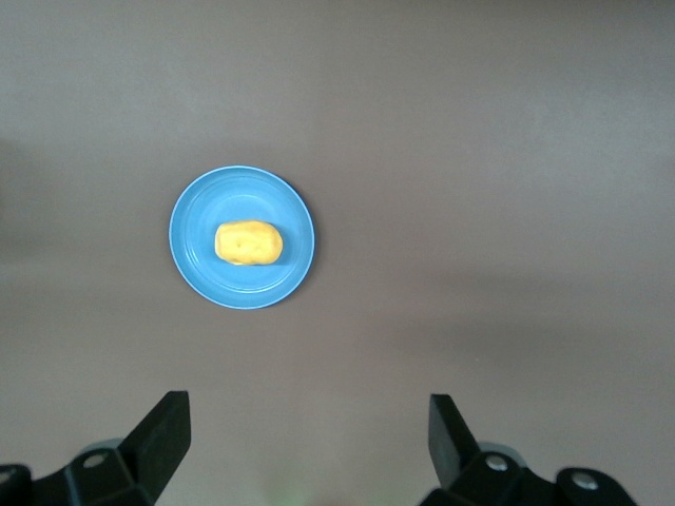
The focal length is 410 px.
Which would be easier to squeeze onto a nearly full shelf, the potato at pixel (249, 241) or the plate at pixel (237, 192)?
The potato.
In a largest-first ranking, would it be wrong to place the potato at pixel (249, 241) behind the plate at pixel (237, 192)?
No.
